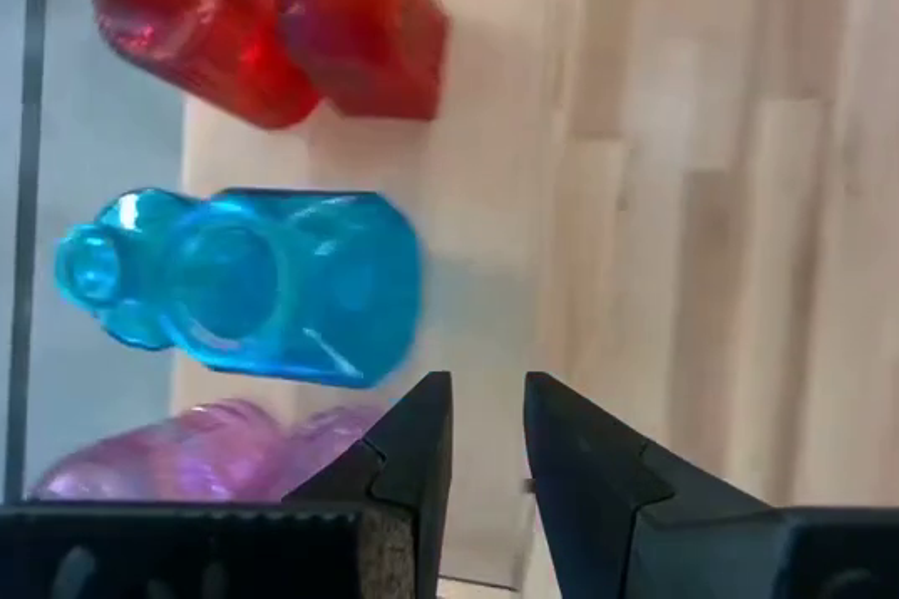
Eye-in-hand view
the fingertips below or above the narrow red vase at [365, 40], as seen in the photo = Below.
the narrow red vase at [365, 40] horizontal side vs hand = Left.
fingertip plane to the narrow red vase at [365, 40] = 0.127 m.
